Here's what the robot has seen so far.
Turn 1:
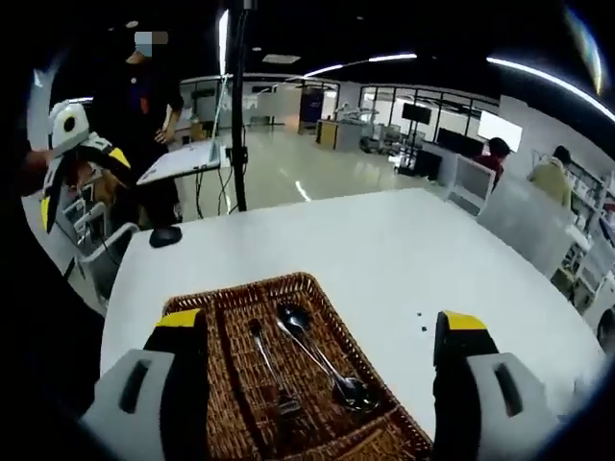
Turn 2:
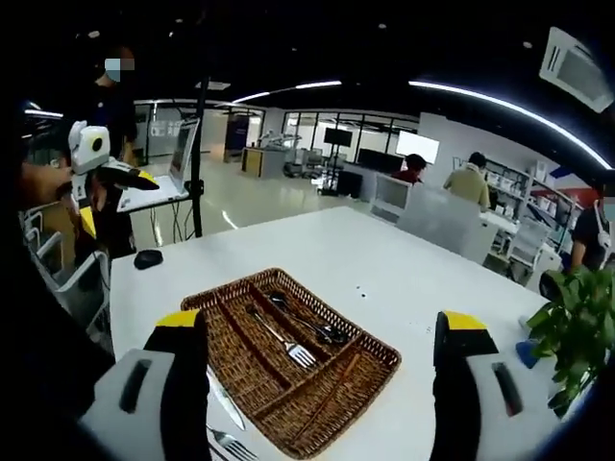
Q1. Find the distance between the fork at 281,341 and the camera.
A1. Roughly 32.9 centimeters from the viewpoint.

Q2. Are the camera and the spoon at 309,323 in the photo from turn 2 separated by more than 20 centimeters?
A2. Yes.

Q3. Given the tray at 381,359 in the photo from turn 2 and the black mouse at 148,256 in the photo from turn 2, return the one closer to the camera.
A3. The tray is closest.

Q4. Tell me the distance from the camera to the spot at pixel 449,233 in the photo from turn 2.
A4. 92.4 centimeters, roughly.

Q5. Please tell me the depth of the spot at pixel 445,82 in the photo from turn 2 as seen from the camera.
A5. Roughly 247.0 centimeters from the viewpoint.

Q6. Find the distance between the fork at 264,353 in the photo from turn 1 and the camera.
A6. About 23.3 centimeters.

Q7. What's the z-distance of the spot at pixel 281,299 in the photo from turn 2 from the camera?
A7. I'd estimate 42.8 centimeters.

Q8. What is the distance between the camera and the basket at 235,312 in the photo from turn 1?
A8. 29.0 centimeters or so.

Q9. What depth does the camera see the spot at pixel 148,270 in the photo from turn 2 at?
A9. 40.2 centimeters from the camera.

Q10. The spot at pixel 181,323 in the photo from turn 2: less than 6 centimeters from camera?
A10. No.

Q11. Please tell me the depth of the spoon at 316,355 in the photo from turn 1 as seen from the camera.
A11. Looks like 24.4 centimeters.

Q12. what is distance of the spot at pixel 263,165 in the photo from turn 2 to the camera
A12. The camera is 499.1 centimeters from the spot at pixel 263,165 in the photo from turn 2.

